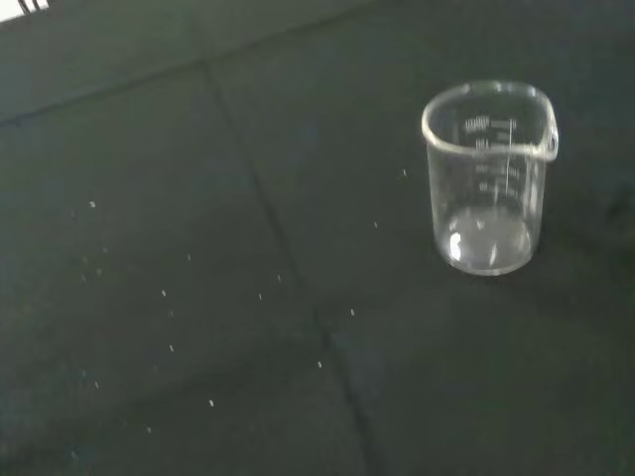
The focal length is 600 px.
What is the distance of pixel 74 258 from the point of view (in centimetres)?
45.8

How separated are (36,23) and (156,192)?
492mm

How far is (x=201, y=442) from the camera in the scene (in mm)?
328

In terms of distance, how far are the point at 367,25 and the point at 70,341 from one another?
0.450 metres

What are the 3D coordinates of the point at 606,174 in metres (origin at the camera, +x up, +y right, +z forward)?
(0.045, 0.199, 0.425)

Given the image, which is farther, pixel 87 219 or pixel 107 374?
pixel 87 219

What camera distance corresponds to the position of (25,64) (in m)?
0.738

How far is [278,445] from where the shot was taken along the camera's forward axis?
1.045 ft

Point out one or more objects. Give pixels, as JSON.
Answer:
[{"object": "beaker", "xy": [488, 178]}]

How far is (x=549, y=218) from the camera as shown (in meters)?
0.402

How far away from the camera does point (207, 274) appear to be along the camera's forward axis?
0.421m

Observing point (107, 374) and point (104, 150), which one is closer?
point (107, 374)

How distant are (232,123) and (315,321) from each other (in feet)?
0.844

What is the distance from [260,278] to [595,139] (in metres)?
0.268

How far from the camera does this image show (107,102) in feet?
2.071

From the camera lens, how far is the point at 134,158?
1.792 feet

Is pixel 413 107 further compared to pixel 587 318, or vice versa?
pixel 413 107

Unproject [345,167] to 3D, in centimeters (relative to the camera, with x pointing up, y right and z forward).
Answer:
(5.7, 2.0, 48.2)
